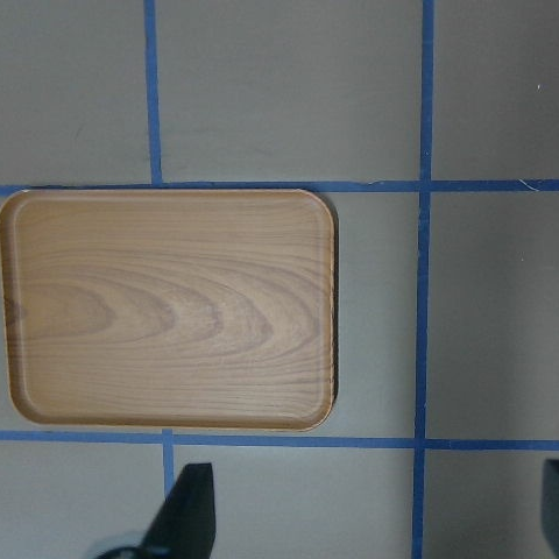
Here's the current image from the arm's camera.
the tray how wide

315 mm

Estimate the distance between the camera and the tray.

509 mm

